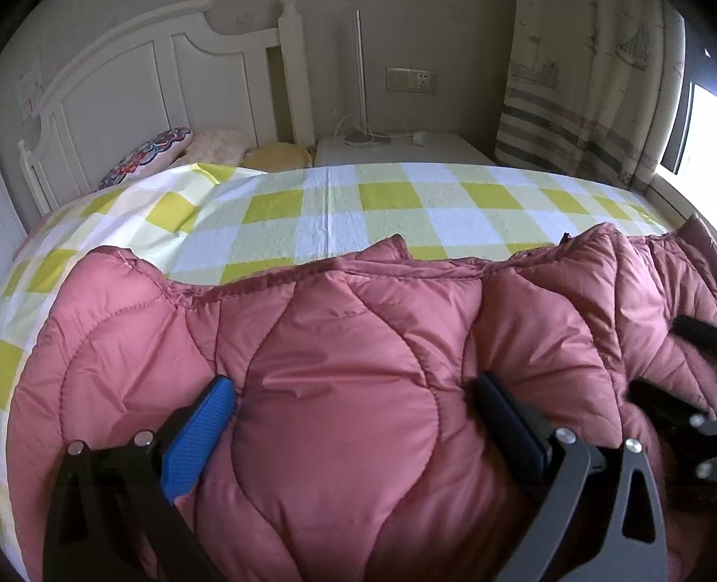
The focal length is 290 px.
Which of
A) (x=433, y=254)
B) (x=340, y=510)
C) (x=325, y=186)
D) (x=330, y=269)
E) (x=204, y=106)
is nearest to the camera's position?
(x=340, y=510)

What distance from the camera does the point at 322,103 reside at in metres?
0.861

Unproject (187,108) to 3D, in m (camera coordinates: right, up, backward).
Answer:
(-0.625, 0.679, -0.764)

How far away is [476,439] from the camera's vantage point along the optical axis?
3.41 inches

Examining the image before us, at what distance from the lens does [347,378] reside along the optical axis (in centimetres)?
10.3

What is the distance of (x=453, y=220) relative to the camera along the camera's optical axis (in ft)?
0.820

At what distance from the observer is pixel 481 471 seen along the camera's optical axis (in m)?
0.076

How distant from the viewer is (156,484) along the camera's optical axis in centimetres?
4.4

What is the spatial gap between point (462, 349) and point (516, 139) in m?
0.882

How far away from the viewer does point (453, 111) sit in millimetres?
915

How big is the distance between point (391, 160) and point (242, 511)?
820mm

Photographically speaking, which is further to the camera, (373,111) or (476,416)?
(373,111)

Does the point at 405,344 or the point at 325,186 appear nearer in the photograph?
the point at 405,344

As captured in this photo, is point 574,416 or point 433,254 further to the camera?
point 433,254

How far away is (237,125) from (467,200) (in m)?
0.942

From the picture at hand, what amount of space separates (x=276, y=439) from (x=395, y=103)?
109.8cm

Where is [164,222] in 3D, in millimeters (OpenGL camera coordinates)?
(-209, 76, -254)

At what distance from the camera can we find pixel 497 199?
27.9cm

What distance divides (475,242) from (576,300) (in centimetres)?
12.2

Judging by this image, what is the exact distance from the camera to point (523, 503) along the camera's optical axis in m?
0.061

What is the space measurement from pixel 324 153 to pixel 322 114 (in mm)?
222

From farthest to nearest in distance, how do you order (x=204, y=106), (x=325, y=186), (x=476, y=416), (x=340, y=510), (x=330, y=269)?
(x=204, y=106) → (x=325, y=186) → (x=330, y=269) → (x=476, y=416) → (x=340, y=510)

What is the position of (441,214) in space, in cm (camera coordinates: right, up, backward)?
(7.8, 7.2, -25.7)
